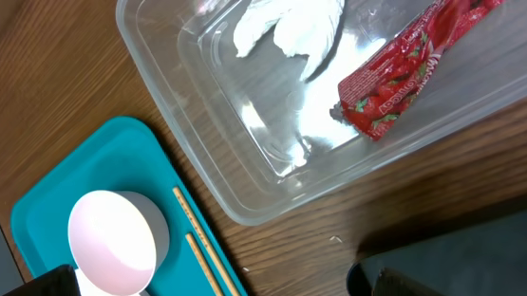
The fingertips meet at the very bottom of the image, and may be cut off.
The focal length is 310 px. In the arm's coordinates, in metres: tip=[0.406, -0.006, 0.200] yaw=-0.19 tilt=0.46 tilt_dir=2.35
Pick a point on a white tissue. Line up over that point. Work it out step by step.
White tissue: at (306, 19)
Where the gripper would land: (289, 197)
Gap right in the picture ≈ -0.005 m (as if seen from straight overhead; perspective puts the point's pixel right of the landing spot)
Gap up in the picture ≈ 0.126 m
Picture right, in the arm's axes = (cos(yaw), sin(yaw)) = (cos(-0.19), sin(-0.19)) = (0.982, -0.189)
Picture up, in the arm's axes = (-sin(yaw), cos(yaw)) = (0.189, 0.982)
Move = gap right * picture right + gap up * picture up = -0.005 * (0.982, -0.189) + 0.126 * (0.189, 0.982) = (0.019, 0.125) m
New position = tip + move = (0.406, -0.006) + (0.019, 0.125) = (0.425, 0.119) m
Distance to move = sqrt(0.019^2 + 0.125^2) = 0.126 m
Lined up before the move (within 0.02 m)? 0.126 >= 0.02, so no
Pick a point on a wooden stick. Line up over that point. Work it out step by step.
Wooden stick: at (202, 236)
Where the gripper would land: (289, 197)
Gap right in the picture ≈ -0.106 m
Gap up in the picture ≈ -0.077 m
Picture right, in the arm's axes = (cos(yaw), sin(yaw)) = (cos(-0.19), sin(-0.19)) = (0.982, -0.189)
Picture up, in the arm's axes = (-sin(yaw), cos(yaw)) = (0.189, 0.982)
Move = gap right * picture right + gap up * picture up = -0.106 * (0.982, -0.189) + (-0.077) * (0.189, 0.982) = (-0.119, -0.056) m
New position = tip + move = (0.406, -0.006) + (-0.119, -0.056) = (0.287, -0.062) m
Distance to move = sqrt((-0.119)^2 + (-0.056)^2) = 0.132 m
Lined up before the move (within 0.02 m)? 0.132 >= 0.02, so no
